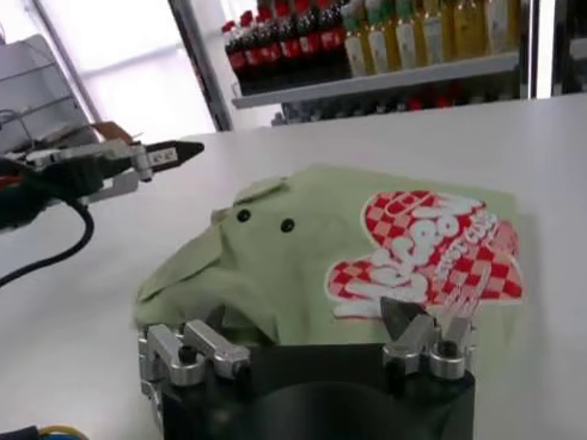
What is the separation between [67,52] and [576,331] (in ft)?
10.73

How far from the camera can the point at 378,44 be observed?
1077 mm

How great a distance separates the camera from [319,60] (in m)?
1.19

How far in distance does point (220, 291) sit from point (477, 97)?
110.2cm

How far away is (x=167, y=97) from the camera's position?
2524 mm

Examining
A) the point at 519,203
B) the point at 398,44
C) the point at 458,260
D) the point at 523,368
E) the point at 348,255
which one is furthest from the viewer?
the point at 398,44

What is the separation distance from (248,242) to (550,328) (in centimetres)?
22.6

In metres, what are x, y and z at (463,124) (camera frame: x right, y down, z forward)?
(0.216, -0.121, 0.503)

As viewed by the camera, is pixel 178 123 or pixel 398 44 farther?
pixel 178 123

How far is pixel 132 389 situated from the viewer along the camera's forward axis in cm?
29.7

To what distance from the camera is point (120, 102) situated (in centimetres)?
276.0

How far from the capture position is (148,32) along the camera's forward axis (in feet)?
7.56

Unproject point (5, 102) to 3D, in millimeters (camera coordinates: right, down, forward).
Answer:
(-1911, -779, 2621)

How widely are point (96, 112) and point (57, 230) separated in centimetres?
271.0

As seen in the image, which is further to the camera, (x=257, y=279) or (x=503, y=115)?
(x=503, y=115)

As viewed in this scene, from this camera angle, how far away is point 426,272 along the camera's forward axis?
0.899 feet

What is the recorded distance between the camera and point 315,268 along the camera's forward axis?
11.89 inches

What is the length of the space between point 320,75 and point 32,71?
2.48 meters

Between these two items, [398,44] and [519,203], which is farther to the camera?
[398,44]

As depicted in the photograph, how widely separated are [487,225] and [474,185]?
108mm

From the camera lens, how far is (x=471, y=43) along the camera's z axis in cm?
97.8

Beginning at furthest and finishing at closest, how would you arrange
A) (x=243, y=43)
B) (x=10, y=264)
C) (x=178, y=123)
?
1. (x=178, y=123)
2. (x=243, y=43)
3. (x=10, y=264)

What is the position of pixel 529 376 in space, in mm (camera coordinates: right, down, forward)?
(129, 85, 213)
